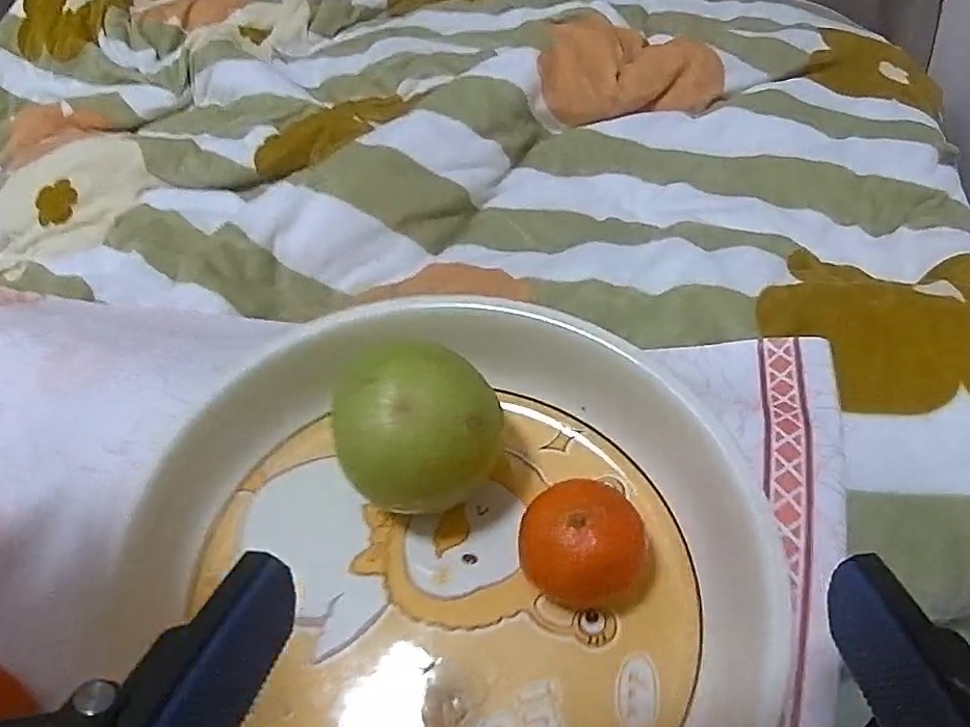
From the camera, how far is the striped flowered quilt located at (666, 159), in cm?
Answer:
Approximately 62.0 cm
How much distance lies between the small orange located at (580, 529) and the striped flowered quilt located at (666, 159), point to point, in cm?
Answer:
Approximately 53.7 cm
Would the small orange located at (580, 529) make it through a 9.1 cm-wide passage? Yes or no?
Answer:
Yes
